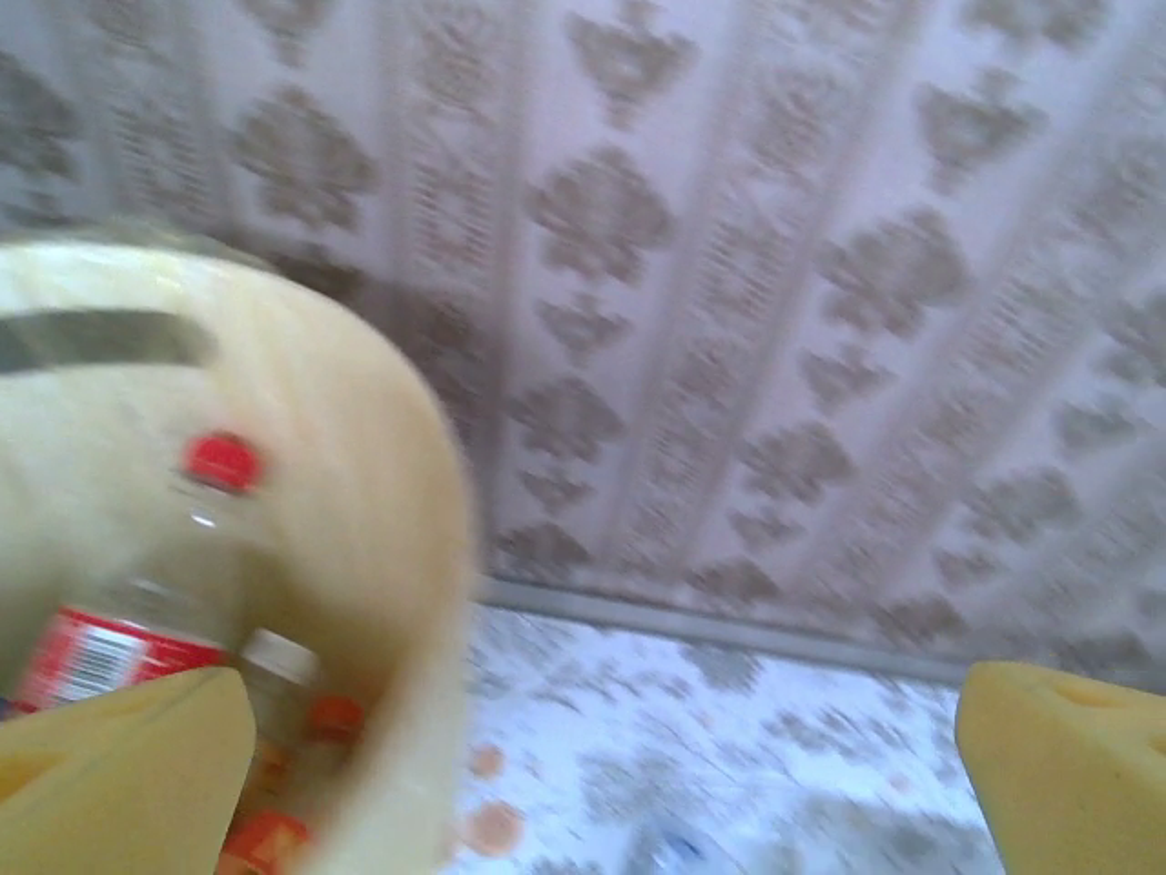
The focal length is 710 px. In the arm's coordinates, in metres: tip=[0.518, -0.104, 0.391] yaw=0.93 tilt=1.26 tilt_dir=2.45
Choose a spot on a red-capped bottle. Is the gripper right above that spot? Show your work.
Red-capped bottle: pixel (173, 584)
Where the gripper would land: below the picture
Offset right in the picture ≈ -0.156 m
Offset up in the picture ≈ 0.136 m
Picture right, in the arm's axes = (cos(yaw), sin(yaw)) = (cos(0.93), sin(0.93)) = (0.598, 0.802)
Picture up, in the arm's axes = (-sin(yaw), cos(yaw)) = (-0.802, 0.598)
Move = offset right · picture right + offset up · picture up = -0.156 · (0.598, 0.802) + 0.136 · (-0.802, 0.598) = (-0.202, -0.044) m
Goal = tip + move = (0.518, -0.104) + (-0.202, -0.044) = (0.316, -0.148) m
Distance to move = √((-0.202)² + (-0.044)²) = 0.207 m
Lined up (within 0.02 m)? 0.207 ≥ 0.02, so no
